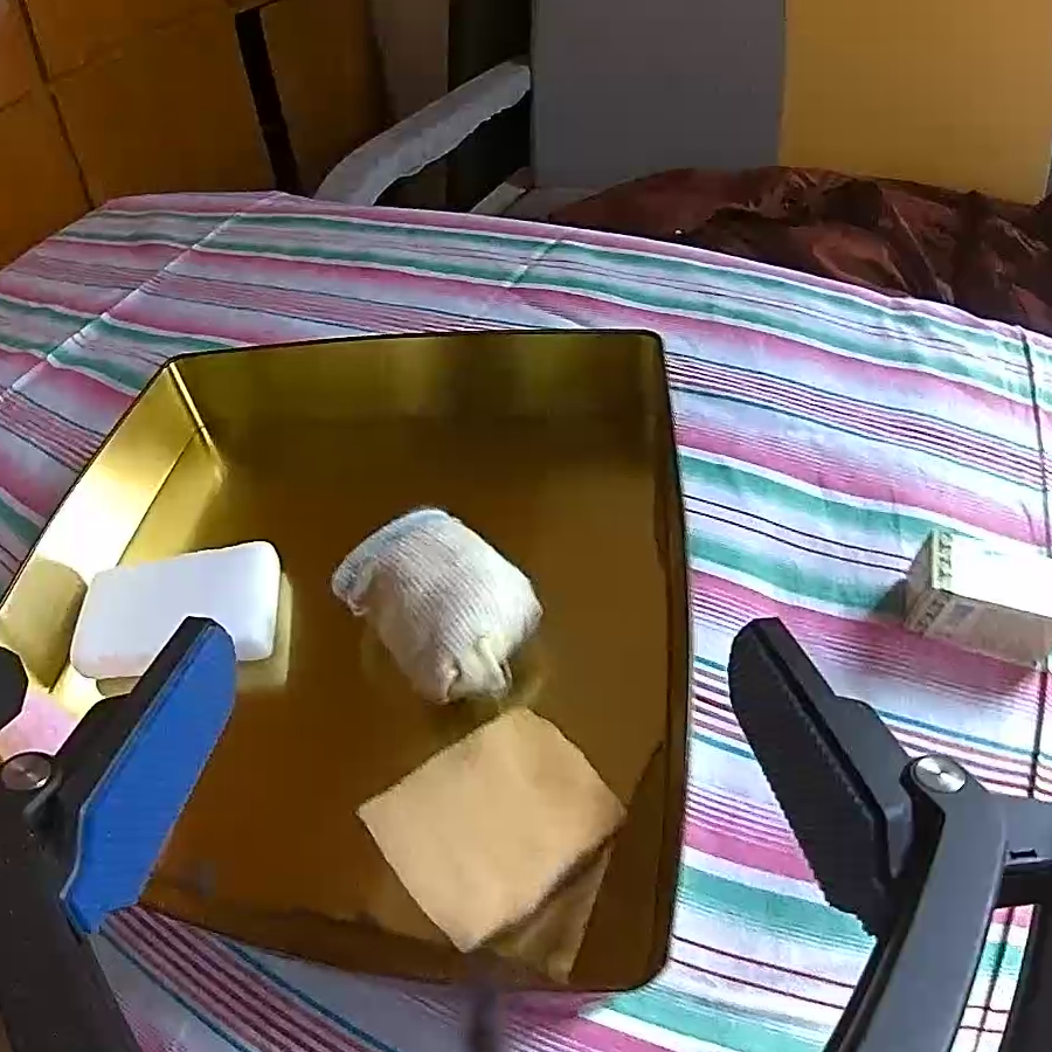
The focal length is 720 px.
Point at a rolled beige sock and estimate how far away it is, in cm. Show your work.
Pixel: (440, 597)
Edge pixels: (390, 657), (505, 557)
Span in the image = √((505 − 390)² + (657 − 557)²) = 152 px
Real span ≈ 5.7 cm
Depth = focal length × real span / span in the image = 720 × 5.7 / 152 = 27.0 cm
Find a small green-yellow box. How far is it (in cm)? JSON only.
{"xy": [984, 593], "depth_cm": 22.0}
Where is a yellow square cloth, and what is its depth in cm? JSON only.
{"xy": [491, 823], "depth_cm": 18.2}
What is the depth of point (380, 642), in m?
0.285
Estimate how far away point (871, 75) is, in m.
0.740
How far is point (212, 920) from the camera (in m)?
0.198
